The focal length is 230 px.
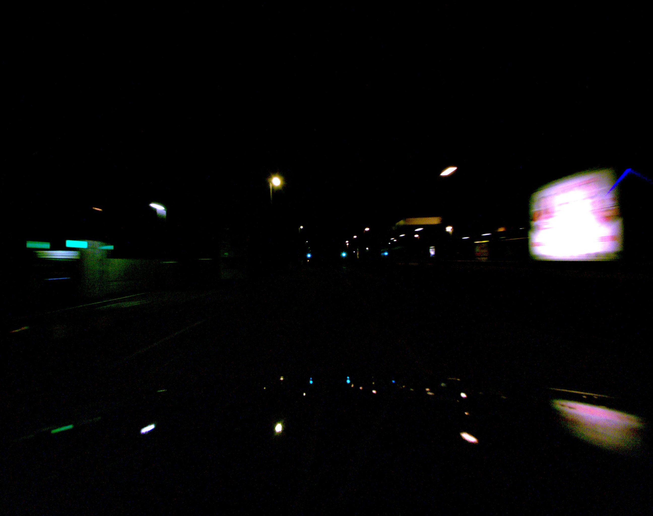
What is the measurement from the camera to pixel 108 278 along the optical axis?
1040cm

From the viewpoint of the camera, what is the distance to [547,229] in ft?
16.2

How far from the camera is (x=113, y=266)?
1056cm

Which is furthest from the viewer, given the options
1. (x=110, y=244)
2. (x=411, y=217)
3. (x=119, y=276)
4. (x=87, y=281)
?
(x=110, y=244)

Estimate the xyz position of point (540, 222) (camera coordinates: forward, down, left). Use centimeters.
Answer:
(504, -84, -467)

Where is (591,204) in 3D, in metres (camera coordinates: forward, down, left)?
(4.12, -1.01, -4.74)

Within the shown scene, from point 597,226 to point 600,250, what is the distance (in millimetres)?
427

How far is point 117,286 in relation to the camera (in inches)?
419

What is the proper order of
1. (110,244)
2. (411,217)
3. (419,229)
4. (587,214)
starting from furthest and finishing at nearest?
(110,244), (419,229), (411,217), (587,214)

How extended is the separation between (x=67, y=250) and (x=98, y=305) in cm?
214

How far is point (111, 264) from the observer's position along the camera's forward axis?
10431 mm

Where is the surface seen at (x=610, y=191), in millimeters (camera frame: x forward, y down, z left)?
(3868, -1166, -4769)

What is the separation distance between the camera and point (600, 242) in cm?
400

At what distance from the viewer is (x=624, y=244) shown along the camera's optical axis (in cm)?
378

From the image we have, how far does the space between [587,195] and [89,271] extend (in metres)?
14.2

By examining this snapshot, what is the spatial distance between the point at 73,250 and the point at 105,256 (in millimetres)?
848

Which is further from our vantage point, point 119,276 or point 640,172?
point 640,172

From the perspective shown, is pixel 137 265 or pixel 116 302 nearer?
pixel 116 302

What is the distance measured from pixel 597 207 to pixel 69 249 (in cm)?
1430

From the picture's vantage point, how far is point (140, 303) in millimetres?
8482

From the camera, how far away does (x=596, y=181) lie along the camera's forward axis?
13.1ft

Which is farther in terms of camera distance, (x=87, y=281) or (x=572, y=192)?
(x=87, y=281)

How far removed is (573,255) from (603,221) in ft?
2.54
